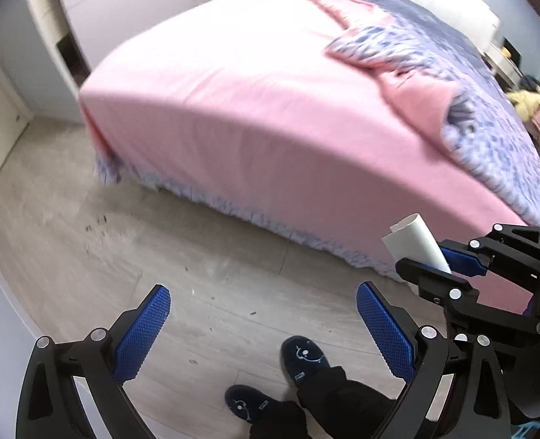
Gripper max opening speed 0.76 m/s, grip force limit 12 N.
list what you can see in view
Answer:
A bed with bedding, a light floor, a pair of feet in dark slippers, black gripper parts with blue pads, and a small white object by the gripper.
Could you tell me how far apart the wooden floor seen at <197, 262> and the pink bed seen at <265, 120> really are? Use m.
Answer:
0.512
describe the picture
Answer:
A black gripper with two padded fingers is held over a light floor beside a pink-covered bed, with someone's slippered feet at the bottom and a small white object on the right.
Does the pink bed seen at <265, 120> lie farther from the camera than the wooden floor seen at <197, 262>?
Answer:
no
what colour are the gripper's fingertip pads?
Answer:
The fingertip pads are blue.
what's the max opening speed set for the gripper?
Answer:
The max opening speed is 0.76 m/s.
